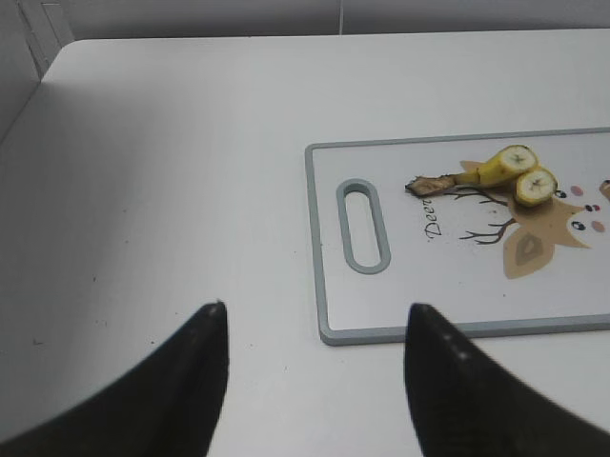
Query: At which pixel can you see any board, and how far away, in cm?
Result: (330, 286), 39 cm
